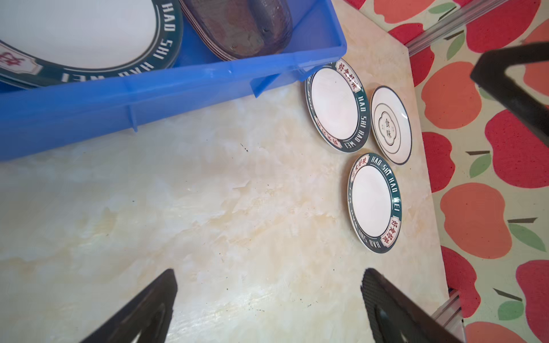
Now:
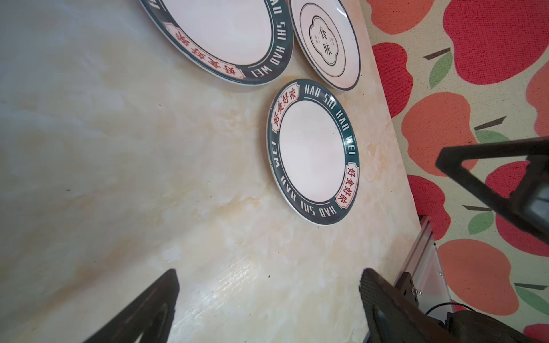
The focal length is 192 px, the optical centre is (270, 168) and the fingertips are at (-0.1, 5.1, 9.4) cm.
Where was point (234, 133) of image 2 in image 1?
[329, 176]
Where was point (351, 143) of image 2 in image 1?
[397, 202]
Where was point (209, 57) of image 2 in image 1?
[327, 133]
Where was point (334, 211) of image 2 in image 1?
[379, 246]
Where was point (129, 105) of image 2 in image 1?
[291, 152]
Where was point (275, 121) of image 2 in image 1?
[352, 175]
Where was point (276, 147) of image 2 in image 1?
[351, 191]
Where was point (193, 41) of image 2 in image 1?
[321, 125]
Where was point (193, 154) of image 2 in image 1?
[310, 182]
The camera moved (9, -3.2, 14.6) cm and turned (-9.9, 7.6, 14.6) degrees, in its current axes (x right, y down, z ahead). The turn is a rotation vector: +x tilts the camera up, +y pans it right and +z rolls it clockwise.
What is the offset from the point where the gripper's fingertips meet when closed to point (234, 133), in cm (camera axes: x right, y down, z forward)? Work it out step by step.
In image 1: (329, 176)
Lens distortion: small
With the camera's turn undone = (329, 176) rotated by (9.9, -7.6, -14.6) degrees = (299, 131)
Shift in x = 299 - 234 = 65 px
Pixels from centre = 299 - 270 = 29 px
Depth = (focal length * move right - pixels from centre * move ahead) / shift = (192 * 9 - 29 * 14.6) / 65 = (1728 - 423.4) / 65 = 1304.6 / 65 = 20.1 cm
Right of the camera ~ -3.8 cm
Down from the camera ~ -3.4 cm
From the fingertips = (right, down, depth) - fingertips = (-3.8, -3.4, 20.1) - (-0.1, 5.1, 9.4) = (-3.7, -8.5, 10.7) cm
Would the fingertips close on that exact spot? no
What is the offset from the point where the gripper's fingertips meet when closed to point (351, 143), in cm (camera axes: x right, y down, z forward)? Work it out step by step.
In image 1: (397, 202)
Lens distortion: small
With the camera's turn undone = (397, 202) rotated by (9.9, -7.6, -14.6) degrees = (363, 140)
Shift in x = 363 - 351 = 12 px
Pixels from centre = 363 - 270 = 93 px
Depth = (focal length * move right - pixels from centre * move ahead) / shift = (192 * 9 - 93 * 14.6) / 12 = (1728 - 1357.8) / 12 = 370.2 / 12 = 30.8 cm
Right of the camera ~ 13.0 cm
Down from the camera ~ -3.8 cm
From the fingertips = (right, down, depth) - fingertips = (13.0, -3.8, 30.8) - (-0.1, 5.1, 9.4) = (13.1, -8.9, 21.4) cm
Would the fingertips close on that exact spot? no
